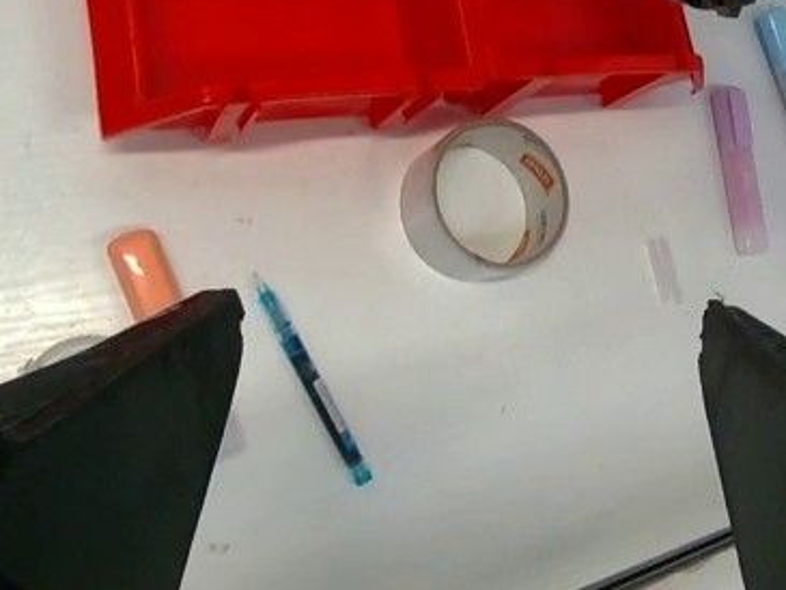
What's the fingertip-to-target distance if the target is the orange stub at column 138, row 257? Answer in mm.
299 millimetres

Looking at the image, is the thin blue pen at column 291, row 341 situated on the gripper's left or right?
Left

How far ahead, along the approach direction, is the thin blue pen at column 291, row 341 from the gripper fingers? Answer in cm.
14.5 centimetres

